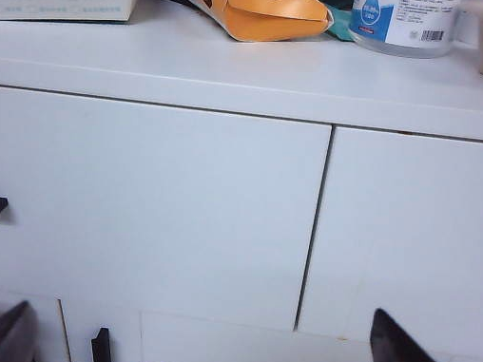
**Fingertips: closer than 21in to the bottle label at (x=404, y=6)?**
Yes

